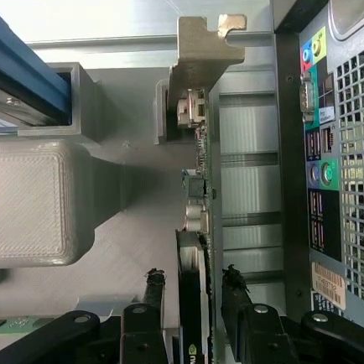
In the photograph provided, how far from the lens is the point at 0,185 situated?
0.230 ft

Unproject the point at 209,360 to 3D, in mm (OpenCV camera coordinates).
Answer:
(12, 75, 138)

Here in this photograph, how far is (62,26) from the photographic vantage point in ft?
0.707

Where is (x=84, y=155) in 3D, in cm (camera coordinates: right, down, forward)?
(-2.3, -0.6, 8.0)

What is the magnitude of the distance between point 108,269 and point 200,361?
9.4 cm

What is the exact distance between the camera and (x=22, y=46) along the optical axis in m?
0.119

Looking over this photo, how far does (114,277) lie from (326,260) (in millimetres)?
128

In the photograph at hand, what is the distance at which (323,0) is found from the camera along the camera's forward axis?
6.59 inches

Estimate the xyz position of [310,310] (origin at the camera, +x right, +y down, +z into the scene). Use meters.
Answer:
(0.080, 0.080, 0.204)

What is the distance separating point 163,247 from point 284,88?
4.91 inches

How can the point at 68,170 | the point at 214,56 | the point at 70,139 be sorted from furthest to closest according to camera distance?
the point at 70,139
the point at 214,56
the point at 68,170

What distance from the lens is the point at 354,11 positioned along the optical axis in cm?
15.4

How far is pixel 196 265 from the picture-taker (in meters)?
0.139

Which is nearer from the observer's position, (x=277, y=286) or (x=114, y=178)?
(x=114, y=178)

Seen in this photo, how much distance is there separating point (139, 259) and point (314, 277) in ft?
0.357

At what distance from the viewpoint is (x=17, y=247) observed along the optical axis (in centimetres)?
7.0

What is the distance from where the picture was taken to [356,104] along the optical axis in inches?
5.91

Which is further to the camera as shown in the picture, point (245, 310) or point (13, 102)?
point (13, 102)

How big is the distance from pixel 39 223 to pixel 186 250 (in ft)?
0.268

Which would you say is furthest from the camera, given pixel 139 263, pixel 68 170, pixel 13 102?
pixel 139 263

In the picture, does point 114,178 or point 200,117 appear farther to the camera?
point 114,178

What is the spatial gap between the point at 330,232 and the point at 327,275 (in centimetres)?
2.5

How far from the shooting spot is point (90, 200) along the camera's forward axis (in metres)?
0.081
